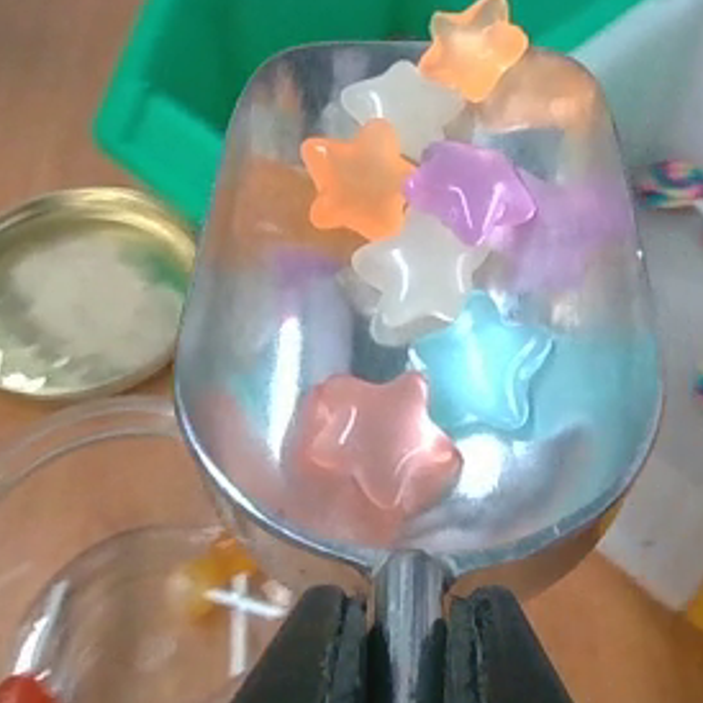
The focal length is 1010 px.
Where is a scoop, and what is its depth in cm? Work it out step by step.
Position in the image: (419, 381)
Edges: (209, 472), (635, 472)
Apparent span = 635 - 209 = 426 px
Actual span: about 4.5 cm
Distance from the camera = focal length * actual span / apparent span = 1010 * 4.5 / 426 = 10.7 cm
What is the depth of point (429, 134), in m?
0.146
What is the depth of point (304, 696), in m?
0.067
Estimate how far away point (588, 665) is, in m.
0.267
